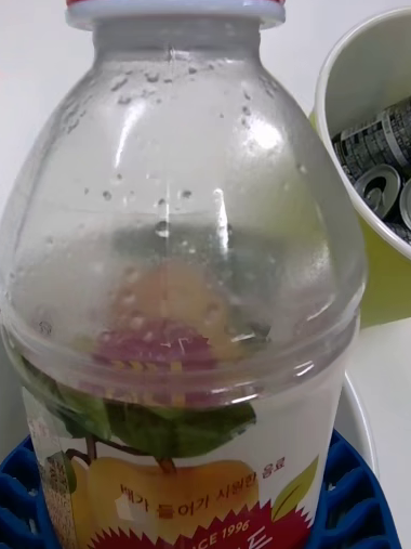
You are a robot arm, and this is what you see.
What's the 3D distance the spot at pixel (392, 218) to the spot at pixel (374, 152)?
~6.5 centimeters

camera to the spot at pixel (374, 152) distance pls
~35.3 centimeters

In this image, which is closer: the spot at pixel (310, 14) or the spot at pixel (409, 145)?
The spot at pixel (409, 145)

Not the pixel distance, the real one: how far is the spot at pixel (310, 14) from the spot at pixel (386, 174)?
~38.5 centimeters

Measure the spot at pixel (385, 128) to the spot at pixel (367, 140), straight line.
~1.6 centimeters

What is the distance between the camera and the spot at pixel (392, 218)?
~32.3 centimeters

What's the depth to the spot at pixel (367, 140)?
~35.6 centimeters

